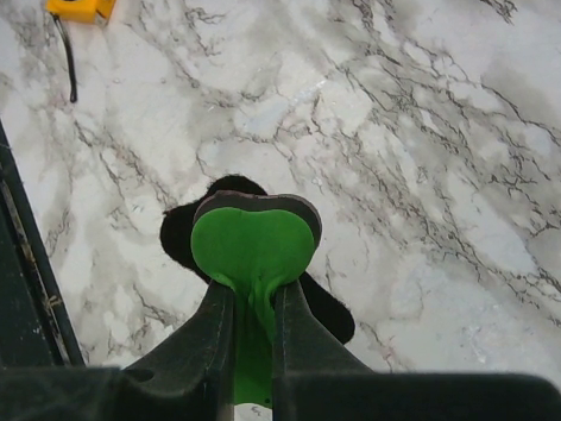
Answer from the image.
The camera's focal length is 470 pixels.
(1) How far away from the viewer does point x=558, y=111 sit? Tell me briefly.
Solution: Approximately 28.5 centimeters.
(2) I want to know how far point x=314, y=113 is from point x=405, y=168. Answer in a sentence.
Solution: It comes to 7.5 centimeters.
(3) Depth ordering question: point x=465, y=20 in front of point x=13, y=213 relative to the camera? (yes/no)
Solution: Yes.
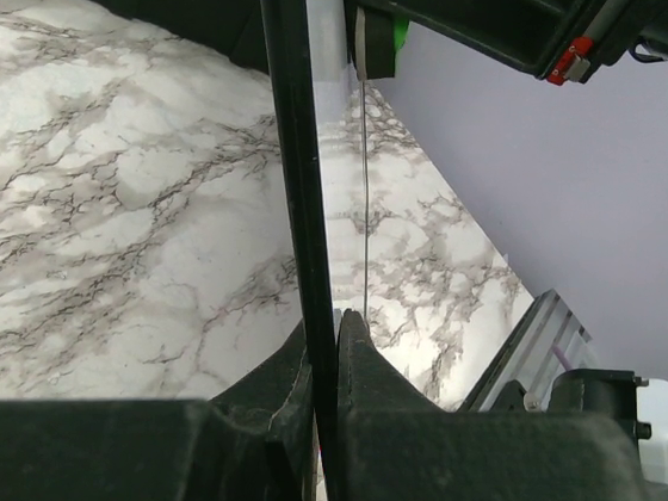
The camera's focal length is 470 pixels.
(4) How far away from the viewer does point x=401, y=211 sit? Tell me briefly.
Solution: Approximately 56.1 centimeters.
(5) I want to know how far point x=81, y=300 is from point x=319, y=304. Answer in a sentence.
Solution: It comes to 27.6 centimeters.
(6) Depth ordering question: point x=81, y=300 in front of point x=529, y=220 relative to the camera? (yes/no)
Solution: Yes.
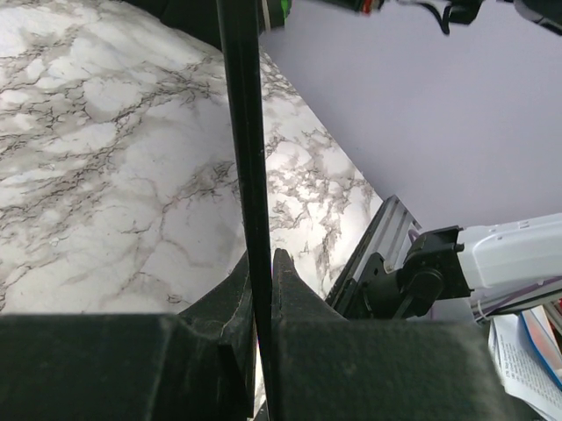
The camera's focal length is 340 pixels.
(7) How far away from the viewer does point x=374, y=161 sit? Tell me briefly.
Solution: Approximately 69.8 centimeters.
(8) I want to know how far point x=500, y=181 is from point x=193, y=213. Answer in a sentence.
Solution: It comes to 54.9 centimeters.
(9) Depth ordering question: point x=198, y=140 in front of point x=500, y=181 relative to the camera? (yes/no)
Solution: Yes.
